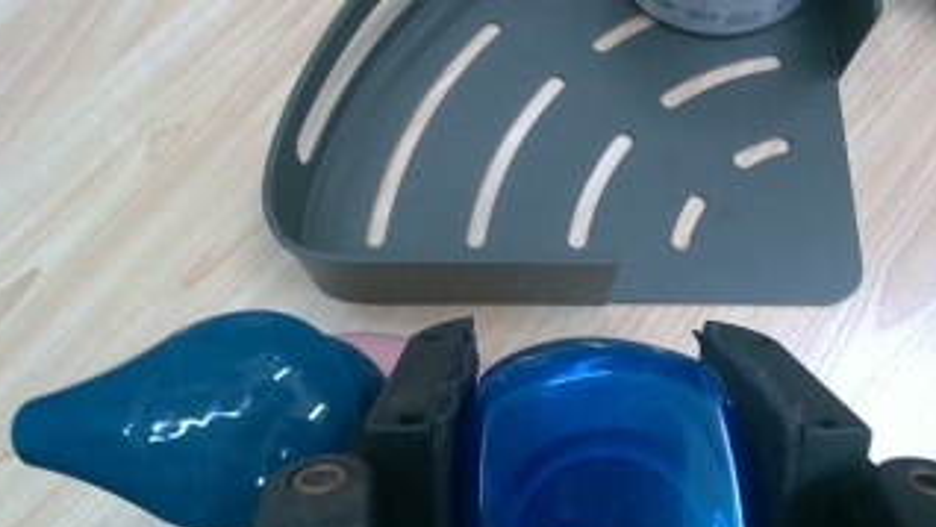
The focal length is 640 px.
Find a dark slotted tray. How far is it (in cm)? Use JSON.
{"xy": [448, 201], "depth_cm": 26.1}
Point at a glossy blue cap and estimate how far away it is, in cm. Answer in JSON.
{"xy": [610, 504], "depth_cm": 7.8}
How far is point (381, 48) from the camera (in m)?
0.27
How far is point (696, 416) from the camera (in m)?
0.08
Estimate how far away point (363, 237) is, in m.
0.26
